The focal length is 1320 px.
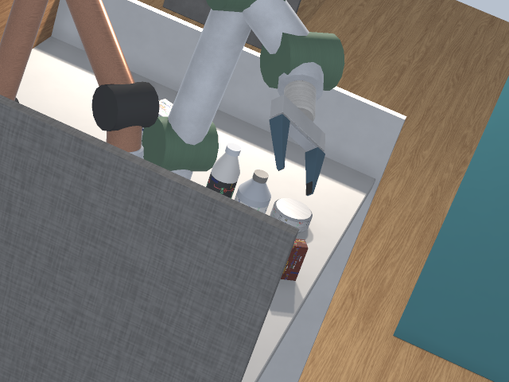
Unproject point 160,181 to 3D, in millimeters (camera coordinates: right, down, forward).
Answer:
(-130, -13, 1813)

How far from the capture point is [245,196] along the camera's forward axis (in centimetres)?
260.0

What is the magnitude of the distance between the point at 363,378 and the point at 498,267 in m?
0.509

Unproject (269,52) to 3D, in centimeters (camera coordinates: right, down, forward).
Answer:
(2.6, -24.3, 230.7)

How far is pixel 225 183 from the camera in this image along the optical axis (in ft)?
8.607

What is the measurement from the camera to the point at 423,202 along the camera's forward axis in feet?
15.898

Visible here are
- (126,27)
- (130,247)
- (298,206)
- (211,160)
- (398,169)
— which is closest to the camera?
(130,247)

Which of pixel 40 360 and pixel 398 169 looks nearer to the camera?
pixel 40 360

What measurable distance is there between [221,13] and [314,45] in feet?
0.567

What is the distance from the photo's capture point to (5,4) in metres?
2.816

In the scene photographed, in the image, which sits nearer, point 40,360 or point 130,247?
point 130,247

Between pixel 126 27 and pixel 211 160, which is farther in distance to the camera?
pixel 126 27

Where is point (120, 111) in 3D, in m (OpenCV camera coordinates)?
(-0.215, -0.128, 2.110)

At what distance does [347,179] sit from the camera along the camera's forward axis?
3003mm

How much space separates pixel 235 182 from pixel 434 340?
1.576 meters

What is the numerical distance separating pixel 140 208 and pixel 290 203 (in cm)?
95.3

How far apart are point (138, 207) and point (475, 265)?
2.192m

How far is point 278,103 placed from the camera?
2.196 meters

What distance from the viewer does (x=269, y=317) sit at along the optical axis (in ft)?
8.074

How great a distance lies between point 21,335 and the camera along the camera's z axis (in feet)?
6.584

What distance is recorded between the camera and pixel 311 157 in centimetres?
222.9

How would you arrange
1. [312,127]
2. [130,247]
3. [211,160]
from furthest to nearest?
[211,160]
[312,127]
[130,247]

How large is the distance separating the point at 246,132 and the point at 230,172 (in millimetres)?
445
